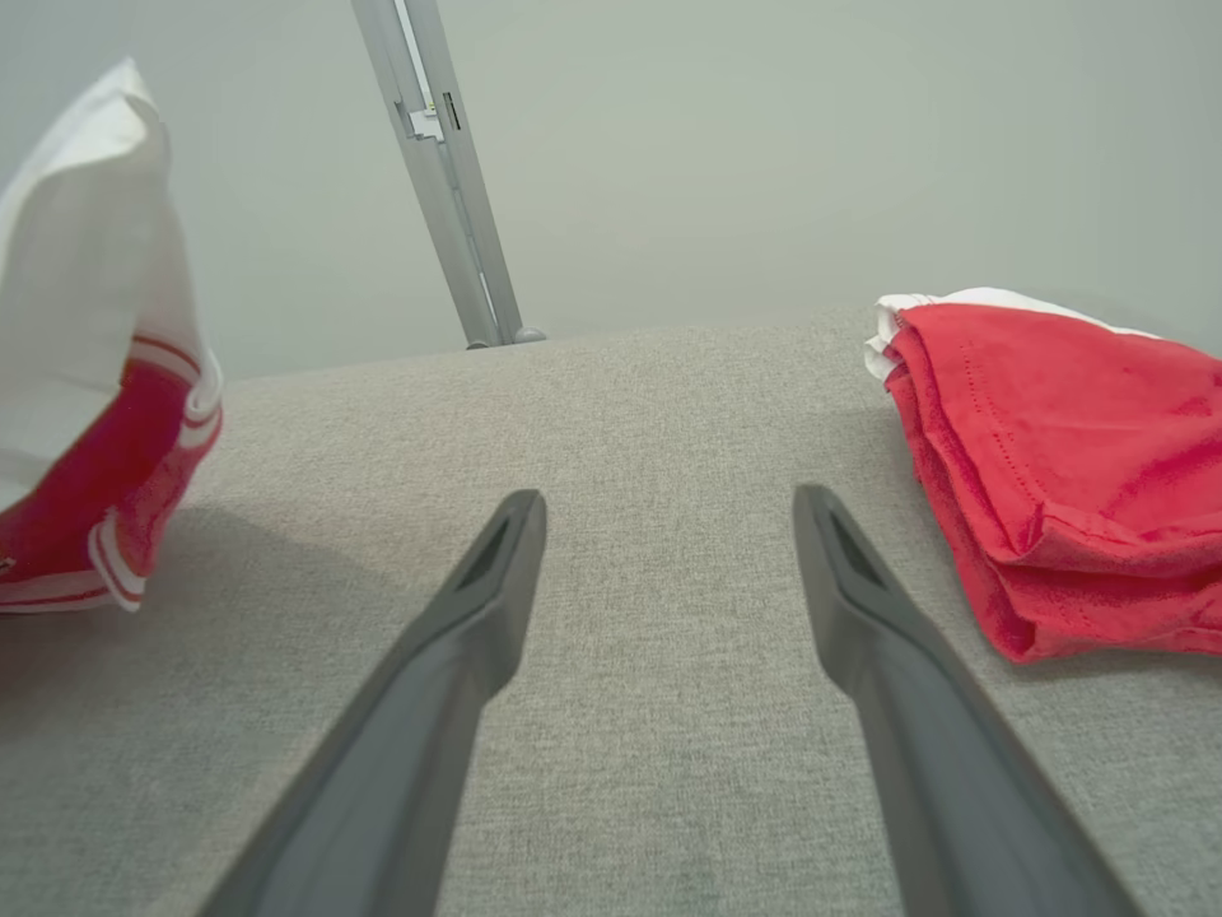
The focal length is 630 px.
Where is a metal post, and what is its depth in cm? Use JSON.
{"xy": [446, 164], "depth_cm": 67.7}
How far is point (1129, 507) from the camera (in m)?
0.19
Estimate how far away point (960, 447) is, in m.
0.22
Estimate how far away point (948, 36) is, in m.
0.61
